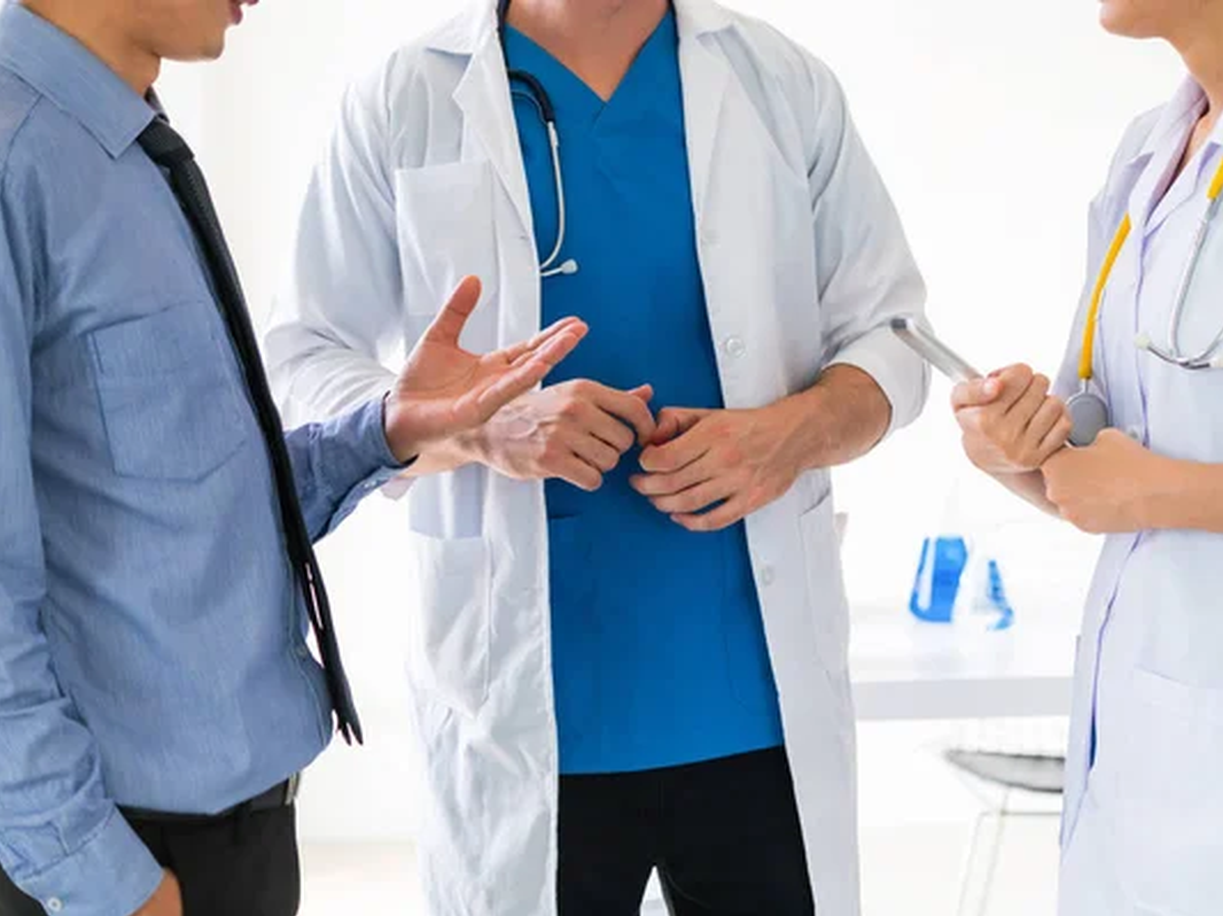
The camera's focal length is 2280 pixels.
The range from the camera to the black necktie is 1.8 m.
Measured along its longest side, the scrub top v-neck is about 0.7 m.
